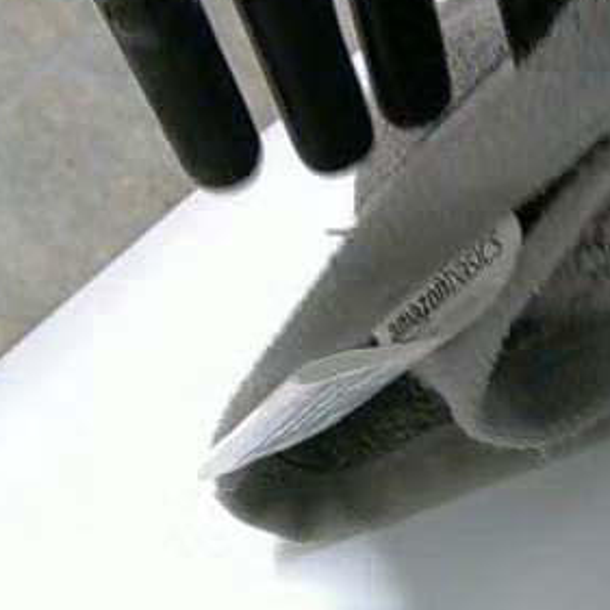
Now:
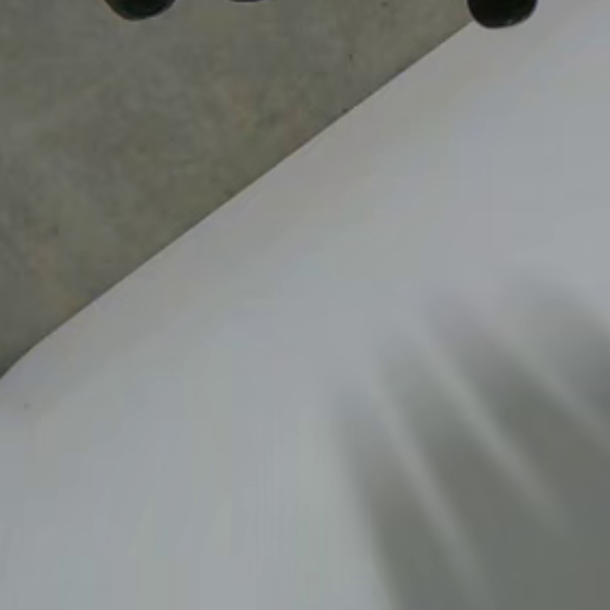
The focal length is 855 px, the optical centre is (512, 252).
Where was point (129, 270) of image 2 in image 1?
[67, 294]
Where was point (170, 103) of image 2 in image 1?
[96, 112]
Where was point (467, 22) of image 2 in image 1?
hidden
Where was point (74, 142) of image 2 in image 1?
out of view
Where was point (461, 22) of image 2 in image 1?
hidden
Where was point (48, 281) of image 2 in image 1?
out of view
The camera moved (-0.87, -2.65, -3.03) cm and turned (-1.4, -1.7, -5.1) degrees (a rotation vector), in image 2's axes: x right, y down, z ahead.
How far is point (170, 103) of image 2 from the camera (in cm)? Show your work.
Same point in image 1: (96, 112)
Lens distortion: small
With the camera's turn undone = (96, 112) rotated by (1.4, 1.7, 5.1) degrees = (140, 57)
Parallax in y = 57 - 103 = -46 px
Pixels from centre = 57 - 252 = -195 px
Depth = (focal length * move down - pixels from centre * move ahead) / parallax = (855 * (-2.65) - (-195) * (-3.03)) / (-46) = (-2265.75 - 590.85) / (-46) = -2856.6 / (-46) = 62.1 cm
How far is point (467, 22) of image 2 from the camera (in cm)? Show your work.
Same point in image 1: hidden, so can't triangulate
Depth: about 67.5 cm
